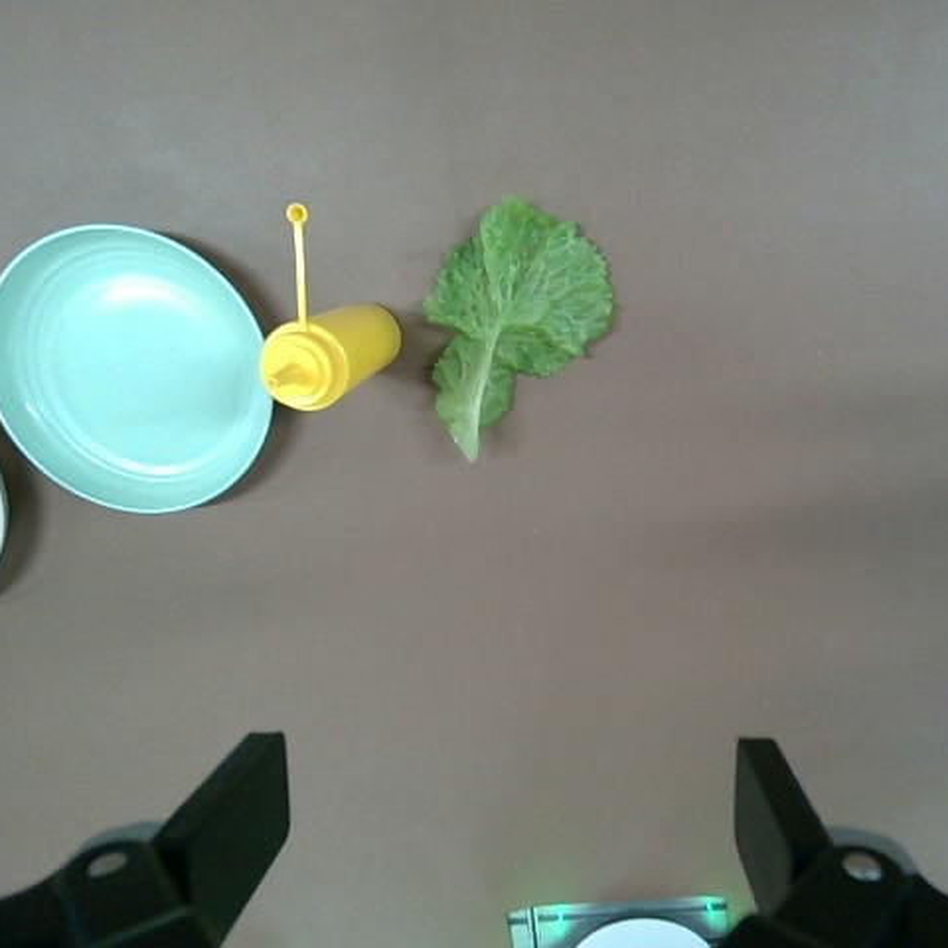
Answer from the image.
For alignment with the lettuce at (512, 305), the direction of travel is left.
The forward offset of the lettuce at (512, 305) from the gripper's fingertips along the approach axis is 36.6 cm.
